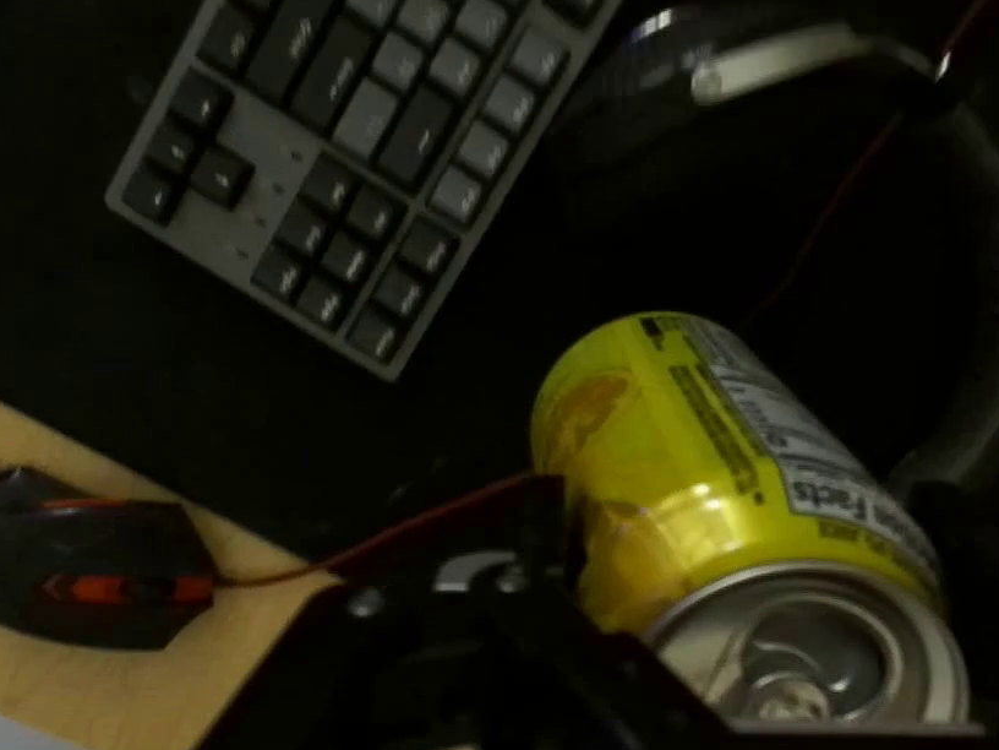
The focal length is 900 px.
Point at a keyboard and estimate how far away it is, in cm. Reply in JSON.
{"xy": [362, 92], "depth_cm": 33.7}
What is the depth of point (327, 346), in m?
0.377
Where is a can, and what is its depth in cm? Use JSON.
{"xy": [759, 568], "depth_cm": 13.5}
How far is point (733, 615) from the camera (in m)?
0.138
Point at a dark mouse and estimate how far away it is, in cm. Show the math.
Pixel: (78, 568)
Edges: (51, 638), (87, 495)
Size in pixels = √((87 − 51)² + (638 − 495)²) = 147 px
Real size ≈ 6.0 cm
Depth = focal length × real size / size in pixels = 900 × 6.0 / 147 = 36.7 cm
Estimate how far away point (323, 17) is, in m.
0.330
